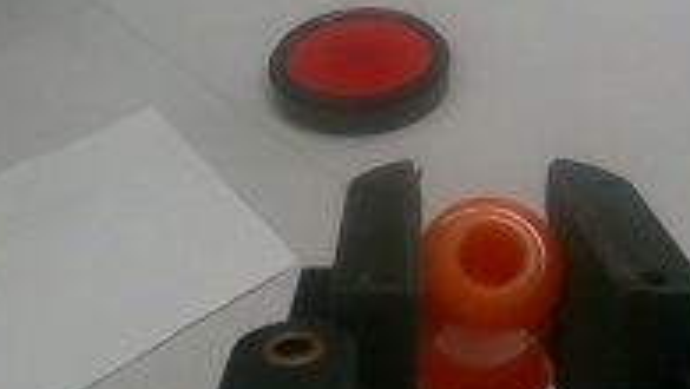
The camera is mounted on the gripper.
1. Which is the more distant of point (178, 157) and the orange bead? (Use missing if it's out of view.)
Point (178, 157)
